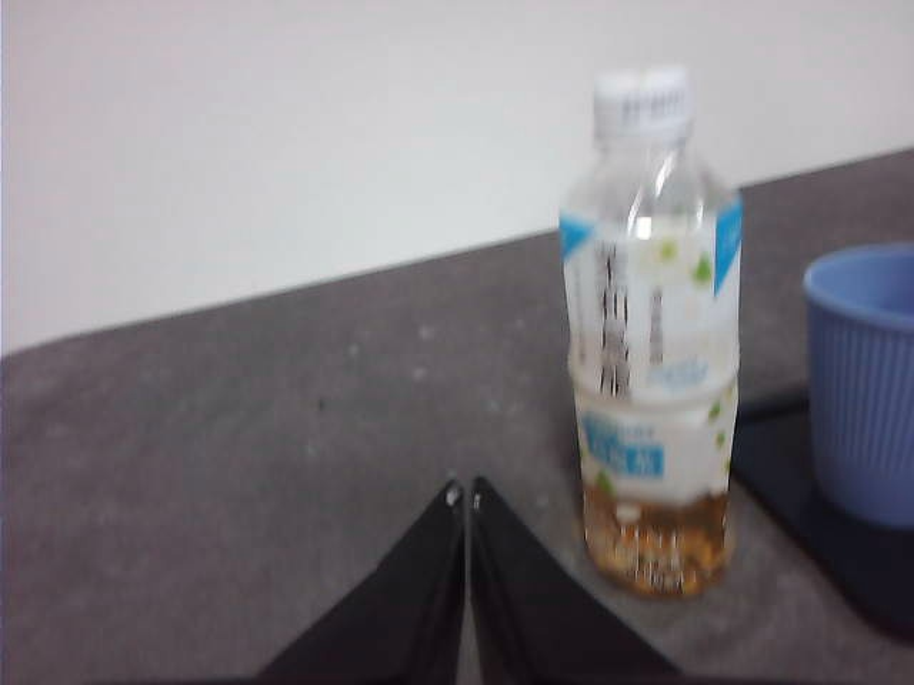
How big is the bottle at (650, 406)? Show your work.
Actual size ≈ 21.0 cm
Edges: (650, 70), (650, 594)
Apparent size = 594 - 70 = 524 px
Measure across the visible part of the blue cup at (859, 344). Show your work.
Actual size ≈ 12.3 cm
Edges: (859, 247), (859, 517)
Apparent size = 517 - 247 = 270 px
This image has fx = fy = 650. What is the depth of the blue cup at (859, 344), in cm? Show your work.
Depth = focal length × actual size / apparent size = 650 × 12.3 / 270 = 29.6 cm
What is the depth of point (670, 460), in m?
0.250
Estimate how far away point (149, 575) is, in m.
0.341
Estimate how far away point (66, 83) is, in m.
0.585
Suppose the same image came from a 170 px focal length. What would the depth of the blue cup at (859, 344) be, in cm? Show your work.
Depth = focal length × actual size / apparent size = 170 × 12.3 / 270 = 7.7 cm
